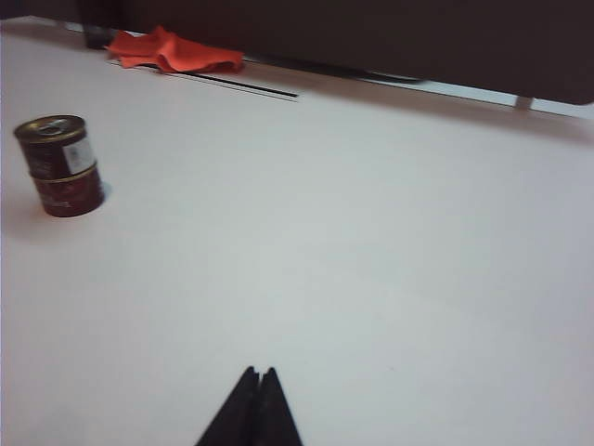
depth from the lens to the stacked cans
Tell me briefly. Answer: About 34.9 cm.
